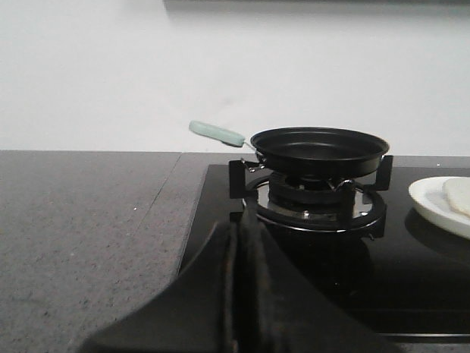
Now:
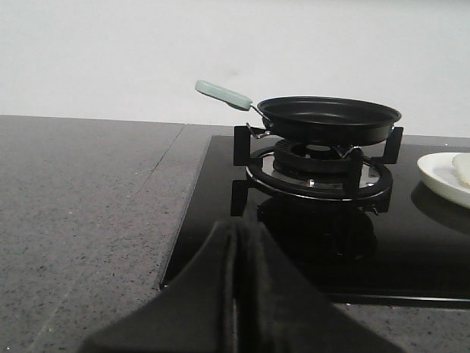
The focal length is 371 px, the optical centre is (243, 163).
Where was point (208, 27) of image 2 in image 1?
[201, 61]
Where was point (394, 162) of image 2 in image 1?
[386, 188]
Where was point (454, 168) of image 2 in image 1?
[445, 193]
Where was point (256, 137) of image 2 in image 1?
[250, 170]
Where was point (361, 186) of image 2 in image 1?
[354, 216]
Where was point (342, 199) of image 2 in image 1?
[336, 230]
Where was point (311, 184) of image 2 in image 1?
[306, 215]
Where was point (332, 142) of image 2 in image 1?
[324, 175]
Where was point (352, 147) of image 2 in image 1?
[343, 181]
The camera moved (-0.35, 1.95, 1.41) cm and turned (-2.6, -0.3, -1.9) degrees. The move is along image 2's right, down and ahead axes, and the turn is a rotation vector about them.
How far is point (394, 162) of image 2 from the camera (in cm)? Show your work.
Same point in image 1: (386, 188)
Lens distortion: small
With the camera's turn undone = (386, 188) rotated by (2.6, 0.3, 1.9) degrees = (387, 176)
Disparity in y = 176 − 162 = 14 px
Pixels from centre = 176 − 163 = 13 px
Depth = (focal length × move down − pixels from centre × move ahead) ÷ disparity = (371 × 1.95 − 13 × 1.41) ÷ 14 = (723.45 − 18.33) ÷ 14 = 705.12 ÷ 14 = 50.4 cm
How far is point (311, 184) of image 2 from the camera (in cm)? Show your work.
Same point in image 1: (306, 215)
Lens distortion: small
With the camera's turn undone = (306, 215) rotated by (2.6, 0.3, 1.9) degrees = (306, 200)
Disparity in y = 200 − 184 = 16 px
Pixels from centre = 200 − 163 = 37 px
Depth = (focal length × move down − pixels from centre × move ahead) ÷ disparity = (371 × 1.95 − 37 × 1.41) ÷ 16 = (723.45 − 52.17) ÷ 16 = 671.28 ÷ 16 = 42.0 cm
